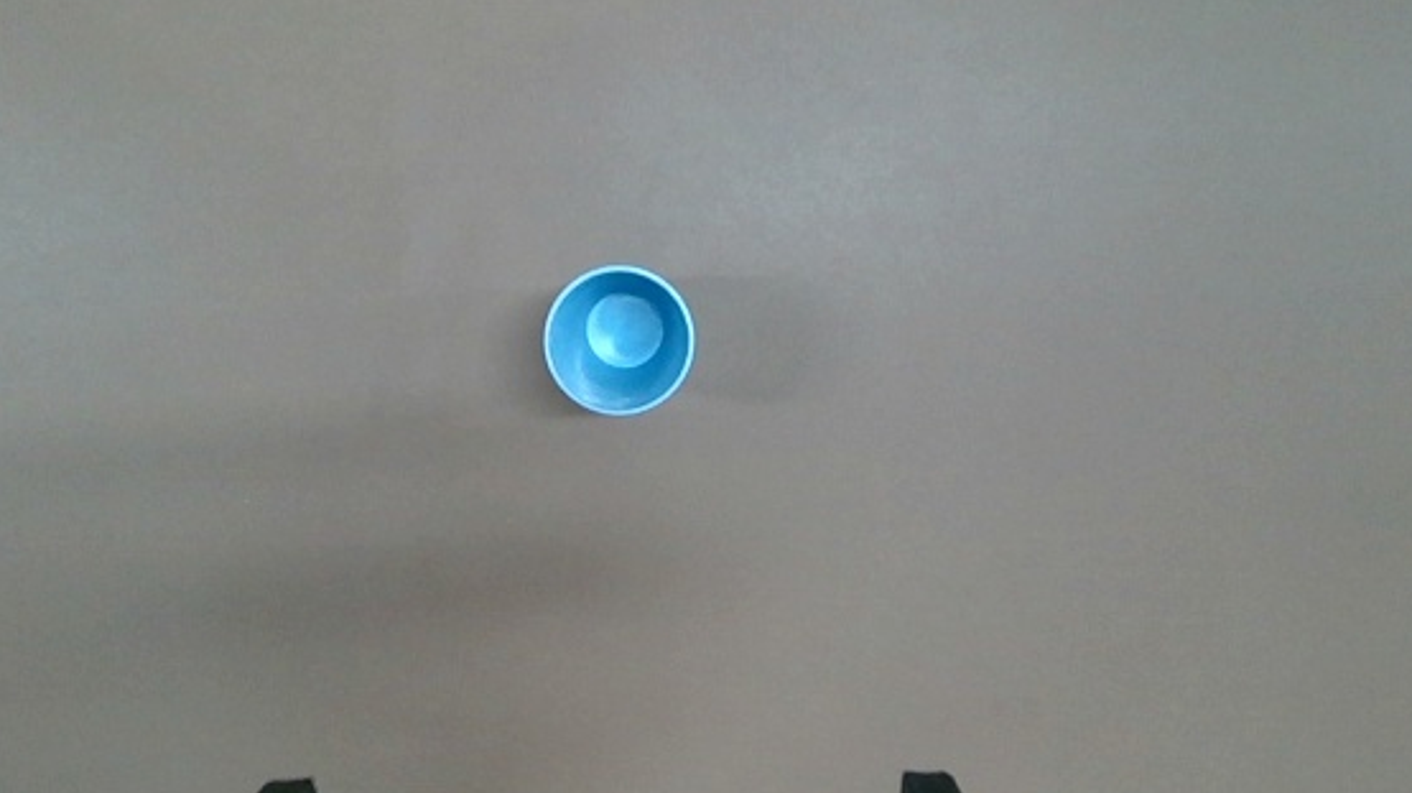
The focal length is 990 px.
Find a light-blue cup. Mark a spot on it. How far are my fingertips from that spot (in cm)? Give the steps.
Where the fingertips would meet: at (611, 791), depth: about 16.4 cm
Light-blue cup: at (615, 327), depth: about 60.8 cm
Ahead = object depth - fingertip depth = 60.8 - 16.4 = 44.4 cm
Right of the fingertips: about -2.7 cm
Down from the fingertips: about -12.4 cm
Total distance = sqrt(ahead^2 + right^2 + down^2) = sqrt(44.4^2 + (-2.7)^2 + (-12.4)^2) = 46.2 cm
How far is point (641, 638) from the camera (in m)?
0.650
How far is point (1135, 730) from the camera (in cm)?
66.1
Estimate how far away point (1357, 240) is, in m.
0.606
